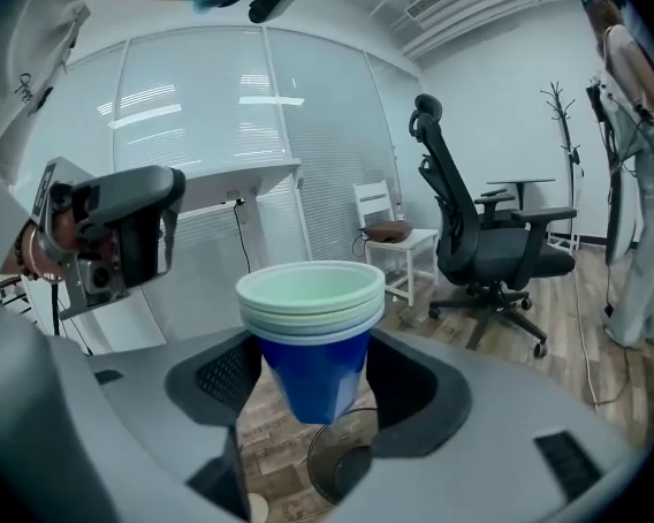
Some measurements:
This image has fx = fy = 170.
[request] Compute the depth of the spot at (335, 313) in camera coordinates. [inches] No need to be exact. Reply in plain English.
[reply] In camera coordinates, the spot at (335, 313) has a depth of 3 in.
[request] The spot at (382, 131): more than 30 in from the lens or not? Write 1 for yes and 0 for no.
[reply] 1
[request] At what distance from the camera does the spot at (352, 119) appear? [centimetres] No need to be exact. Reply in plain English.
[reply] Looking through the camera, the spot at (352, 119) is about 115 cm away.
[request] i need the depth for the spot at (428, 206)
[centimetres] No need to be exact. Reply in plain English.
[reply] The spot at (428, 206) lies at roughly 187 cm from the camera.
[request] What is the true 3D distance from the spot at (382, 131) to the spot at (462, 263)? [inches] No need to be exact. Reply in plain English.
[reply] The spot at (462, 263) lies at a distance from the spot at (382, 131) of about 56 in.
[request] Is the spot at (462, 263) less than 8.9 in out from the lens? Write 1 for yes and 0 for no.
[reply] 0
